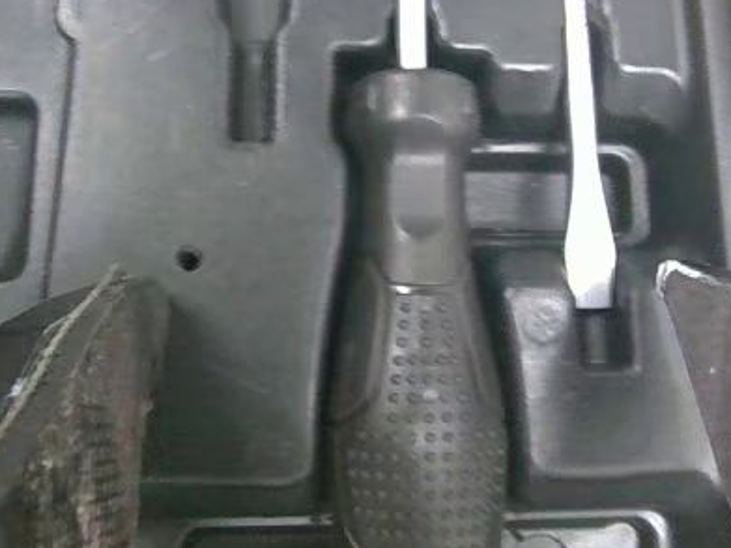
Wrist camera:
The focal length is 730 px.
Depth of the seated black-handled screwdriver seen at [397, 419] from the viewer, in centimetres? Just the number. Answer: 9.9
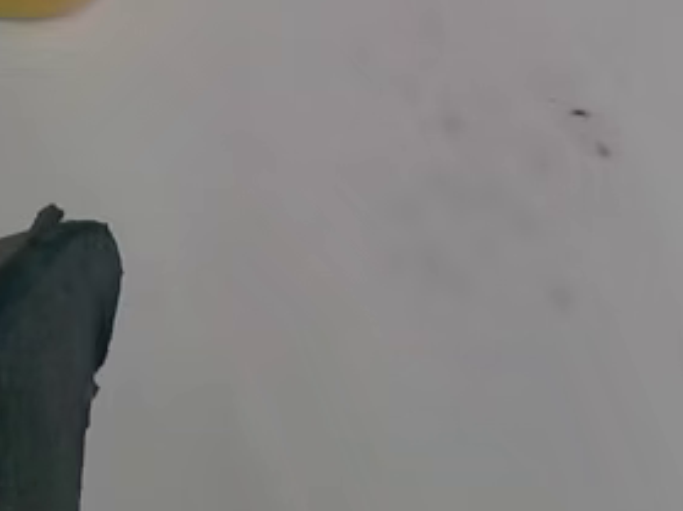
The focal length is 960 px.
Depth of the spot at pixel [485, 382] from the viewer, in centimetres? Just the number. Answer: 20.7
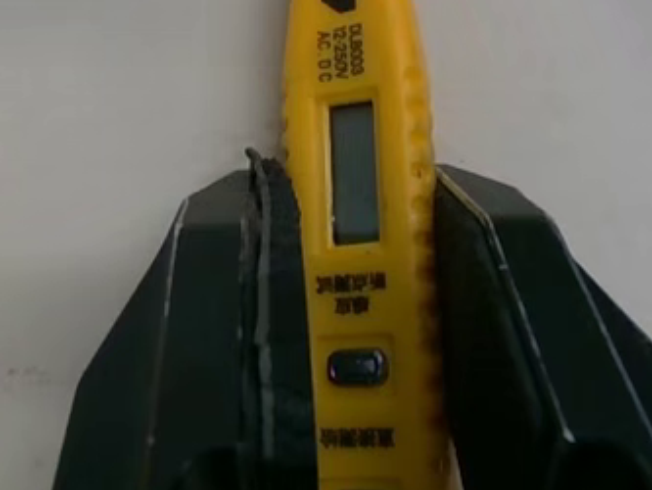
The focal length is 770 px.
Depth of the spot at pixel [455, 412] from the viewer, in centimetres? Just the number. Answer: 8.3
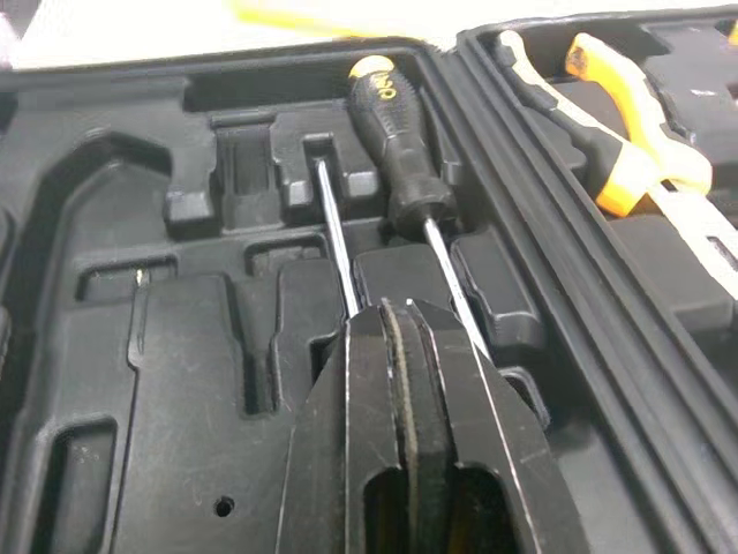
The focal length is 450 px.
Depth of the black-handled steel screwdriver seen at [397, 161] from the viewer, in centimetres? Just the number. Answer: 14.1
